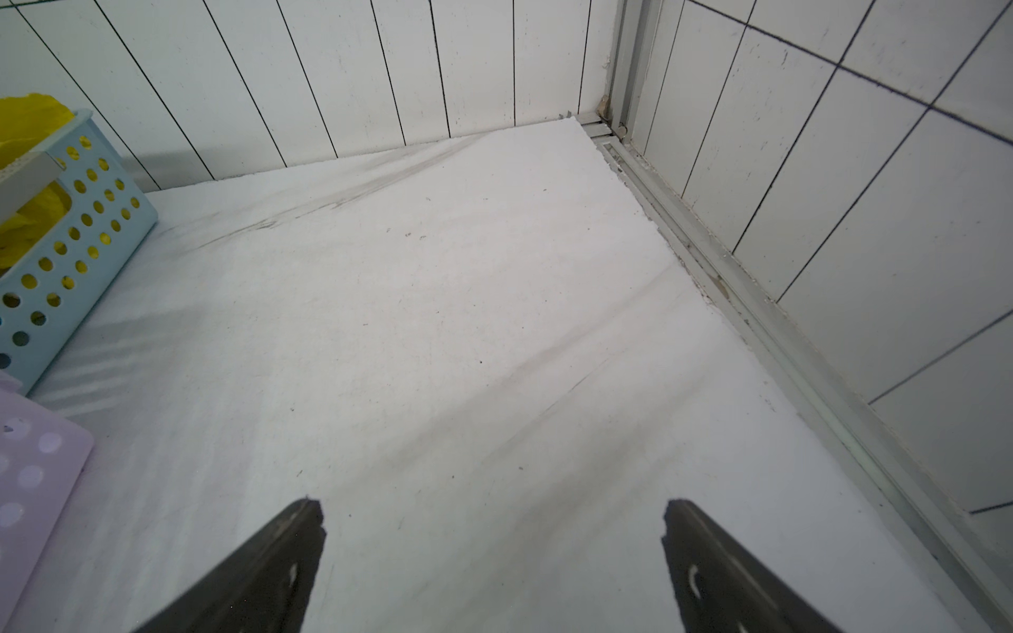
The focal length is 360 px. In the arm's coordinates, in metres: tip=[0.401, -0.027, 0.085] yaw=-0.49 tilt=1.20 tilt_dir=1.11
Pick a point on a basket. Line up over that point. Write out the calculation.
Basket: at (93, 242)
Going straight down, the gripper lands at: (505, 569)
Gap right in the image ≈ -0.294 m
Gap up in the image ≈ 0.179 m
Image right, in the arm's axes = (cos(yaw), sin(yaw)) = (cos(-0.49), sin(-0.49)) = (0.882, -0.471)
Image up, in the arm's axes = (-sin(yaw), cos(yaw)) = (0.471, 0.882)
Move = gap right · image right + gap up · image up = -0.294 · (0.882, -0.471) + 0.179 · (0.471, 0.882) = (-0.175, 0.296) m
New position = tip + move = (0.401, -0.027) + (-0.175, 0.296) = (0.226, 0.269) m
Length of the move = √((-0.175)² + 0.296²) = 0.344 m
Lined up already (within 0.02 m)? 0.344 ≥ 0.02, so no
